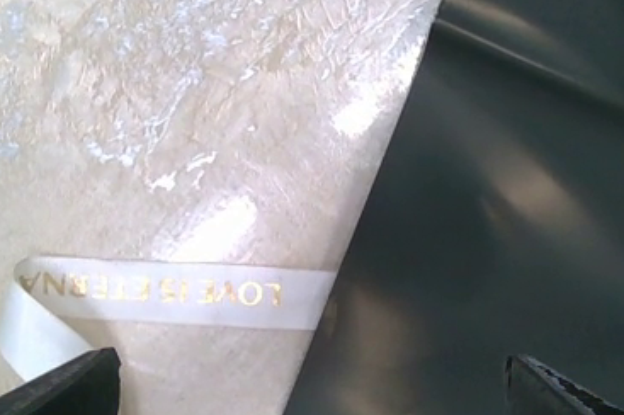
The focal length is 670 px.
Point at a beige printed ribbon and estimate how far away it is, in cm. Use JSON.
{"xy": [182, 288], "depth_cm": 27.0}
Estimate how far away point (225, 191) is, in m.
0.266
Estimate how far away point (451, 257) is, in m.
0.264
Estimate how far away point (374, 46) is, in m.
0.259
